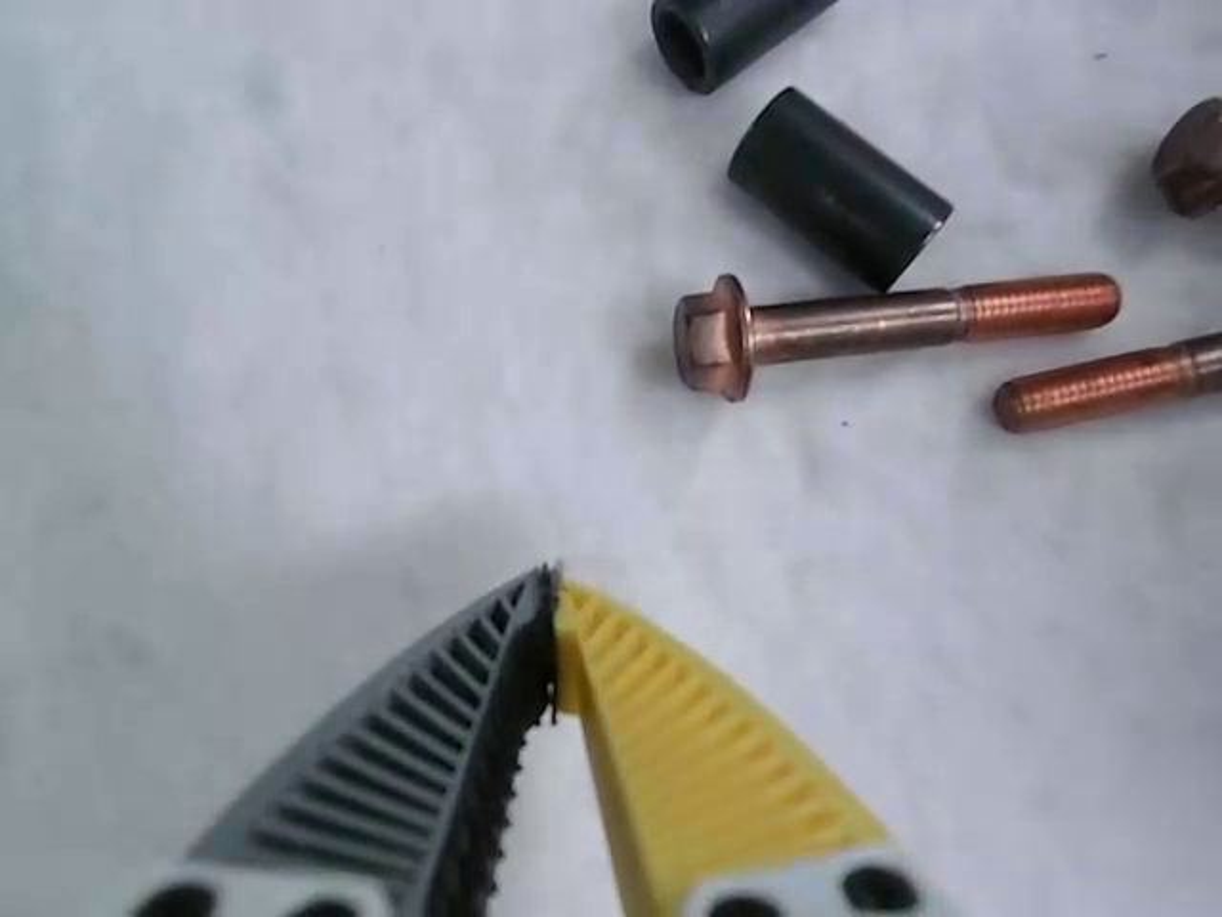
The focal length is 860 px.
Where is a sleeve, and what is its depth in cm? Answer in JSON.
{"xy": [841, 161], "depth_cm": 14.0}
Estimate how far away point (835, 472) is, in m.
0.146
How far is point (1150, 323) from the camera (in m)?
0.150
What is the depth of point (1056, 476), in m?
0.146
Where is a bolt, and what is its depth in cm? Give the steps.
Pixel: (879, 325)
Endpoints: (674, 338), (1030, 336)
Apparent size = sqrt((1030 - 674)^2 + (338 - 336)^2) = 356 px
Physical size ≈ 6.0 cm
Depth = focal length * physical size / apparent size = 860 * 6.0 / 356 = 14.5 cm
